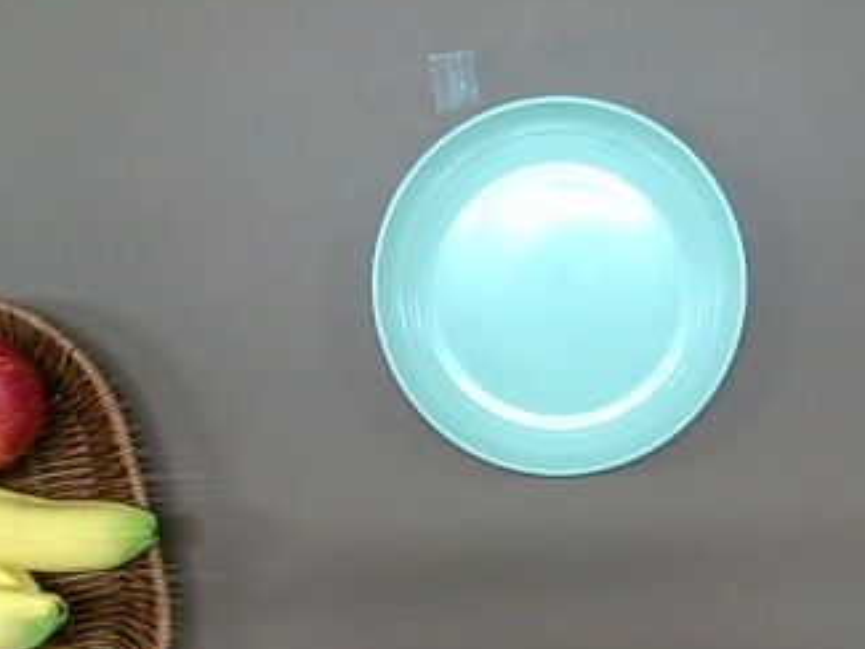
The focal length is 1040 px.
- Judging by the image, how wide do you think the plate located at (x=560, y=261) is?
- 19.7 centimetres
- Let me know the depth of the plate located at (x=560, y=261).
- 56.1 centimetres
